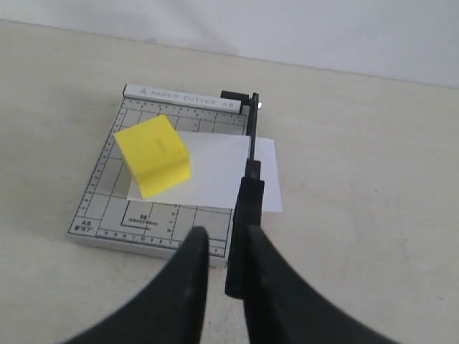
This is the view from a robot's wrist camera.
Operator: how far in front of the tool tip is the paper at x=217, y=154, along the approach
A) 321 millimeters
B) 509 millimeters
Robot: A) 321 millimeters
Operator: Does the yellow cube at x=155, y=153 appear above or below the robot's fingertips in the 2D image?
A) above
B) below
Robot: A) above
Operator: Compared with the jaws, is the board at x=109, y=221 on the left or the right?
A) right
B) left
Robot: B) left
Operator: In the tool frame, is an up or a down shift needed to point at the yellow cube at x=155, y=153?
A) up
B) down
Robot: B) down
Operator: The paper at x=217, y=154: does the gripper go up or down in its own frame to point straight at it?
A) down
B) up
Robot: A) down
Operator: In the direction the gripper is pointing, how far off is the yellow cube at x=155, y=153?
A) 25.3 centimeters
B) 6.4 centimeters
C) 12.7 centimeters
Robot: A) 25.3 centimeters
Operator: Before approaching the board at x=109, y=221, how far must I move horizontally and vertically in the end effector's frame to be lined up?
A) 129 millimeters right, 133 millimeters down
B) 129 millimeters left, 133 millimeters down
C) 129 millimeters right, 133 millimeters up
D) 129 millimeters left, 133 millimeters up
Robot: B) 129 millimeters left, 133 millimeters down
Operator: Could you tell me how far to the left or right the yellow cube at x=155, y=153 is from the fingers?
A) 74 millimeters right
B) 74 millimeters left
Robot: B) 74 millimeters left
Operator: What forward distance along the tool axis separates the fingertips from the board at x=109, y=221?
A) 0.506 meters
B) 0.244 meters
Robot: B) 0.244 meters
